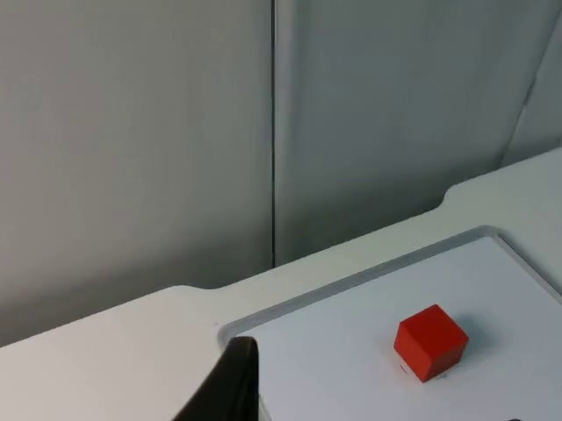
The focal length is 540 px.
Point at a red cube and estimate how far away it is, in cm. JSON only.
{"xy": [430, 342], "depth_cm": 53.7}
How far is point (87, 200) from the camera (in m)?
0.561
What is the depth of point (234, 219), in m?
0.674
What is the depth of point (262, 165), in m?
0.633
